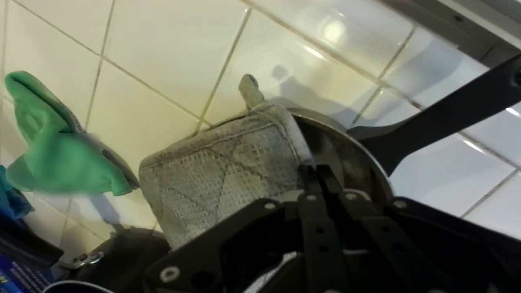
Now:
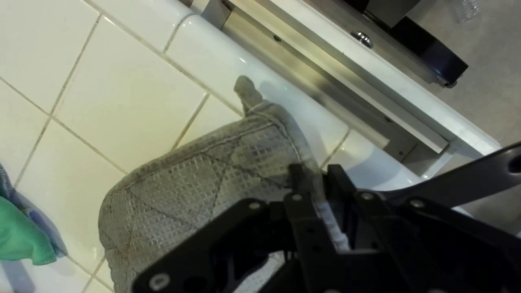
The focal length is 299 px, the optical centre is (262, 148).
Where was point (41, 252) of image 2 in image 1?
[118, 184]
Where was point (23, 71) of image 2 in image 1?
[68, 13]
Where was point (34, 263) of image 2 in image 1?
[114, 194]
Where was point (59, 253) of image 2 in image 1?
[133, 185]
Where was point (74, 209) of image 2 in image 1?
[139, 145]
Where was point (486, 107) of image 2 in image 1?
out of view
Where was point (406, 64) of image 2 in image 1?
out of view
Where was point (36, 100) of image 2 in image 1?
[85, 43]
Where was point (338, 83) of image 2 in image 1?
out of view
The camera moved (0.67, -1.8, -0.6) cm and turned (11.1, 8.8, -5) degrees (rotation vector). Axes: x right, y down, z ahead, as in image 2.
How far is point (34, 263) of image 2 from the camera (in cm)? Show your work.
Same point in image 1: (114, 194)
Lens distortion: small
Corrected for the turn = (114, 194) rotated by (-11.1, -8.8, 5) degrees = (35, 246)
Disparity in y = 246 − 263 = -17 px
Pixels from centre = 246 − 148 = 98 px
Depth = (focal length × move down − pixels from centre × move ahead) / disparity = (299 × (-1.8) − 98 × (-0.6)) / (-17) = (-538.2 − (-58.8)) / (-17) = -479.4 / (-17) = 28.2 cm
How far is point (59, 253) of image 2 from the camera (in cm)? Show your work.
Same point in image 1: (133, 185)
Lens distortion: small
Corrected for the turn = (133, 185) rotated by (-11.1, -8.8, 5) degrees = (61, 237)
Disparity in y = 237 − 253 = -16 px
Pixels from centre = 237 − 148 = 89 px
Depth = (focal length × move down − pixels from centre × move ahead) / disparity = (299 × (-1.8) − 89 × (-0.6)) / (-16) = (-538.2 − (-53.4)) / (-16) = -484.8 / (-16) = 30.3 cm
